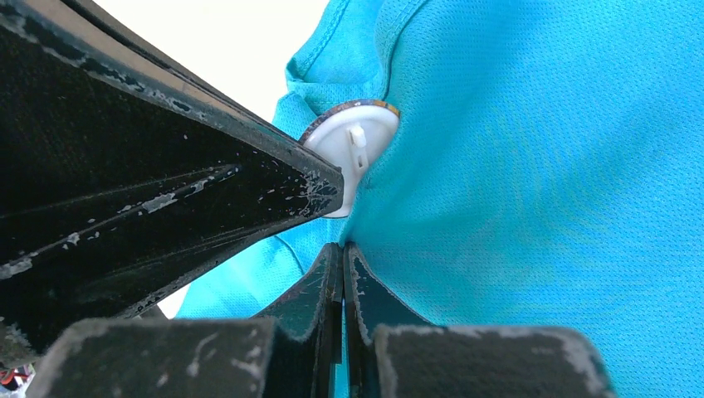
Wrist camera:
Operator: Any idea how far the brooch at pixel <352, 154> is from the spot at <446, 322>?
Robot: About 7.7 centimetres, straight-line.
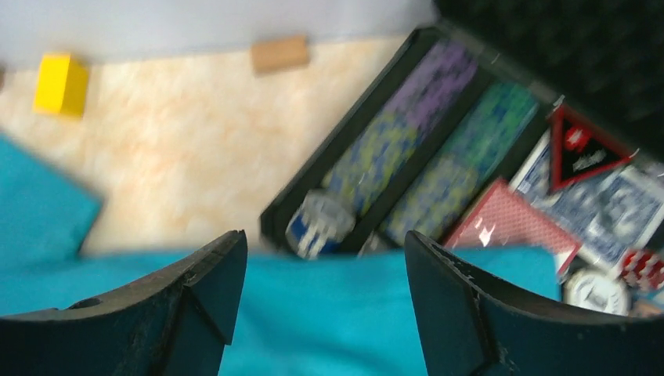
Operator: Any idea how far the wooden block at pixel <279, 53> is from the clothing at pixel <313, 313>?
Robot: About 22.1 centimetres, straight-line.
